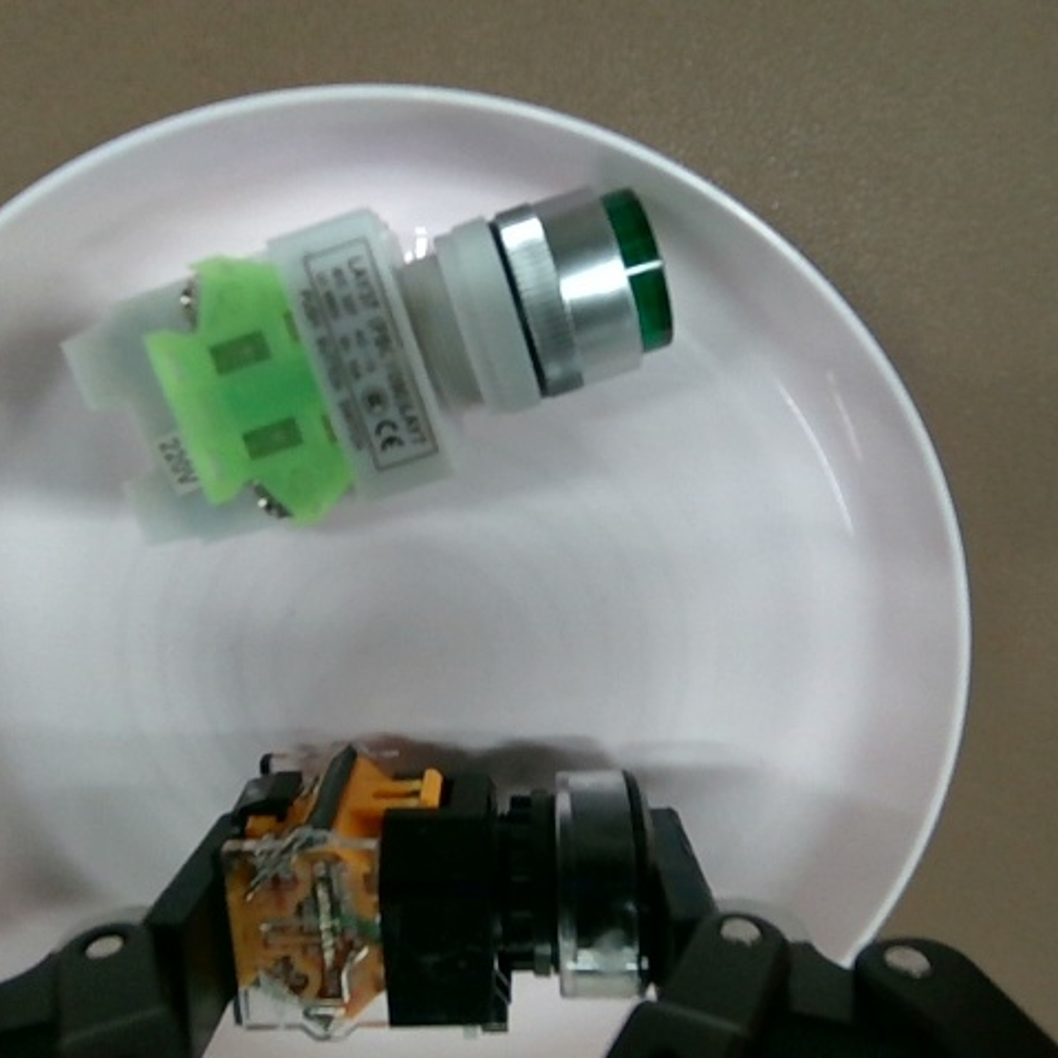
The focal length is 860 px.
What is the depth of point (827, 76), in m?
0.132
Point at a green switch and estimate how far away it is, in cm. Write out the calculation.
Pixel: (378, 364)
Edges: (144, 433), (657, 251)
Span in pixels = √((657 - 144)² + (433 - 251)²) = 544 px
Physical span ≈ 7.6 cm
Distance = focal length · physical span / span in pixels = 860 · 7.6 / 544 = 12.0 cm
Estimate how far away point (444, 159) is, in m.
0.121
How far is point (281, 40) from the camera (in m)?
0.130
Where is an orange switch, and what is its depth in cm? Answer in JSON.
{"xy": [419, 904], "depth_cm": 12.5}
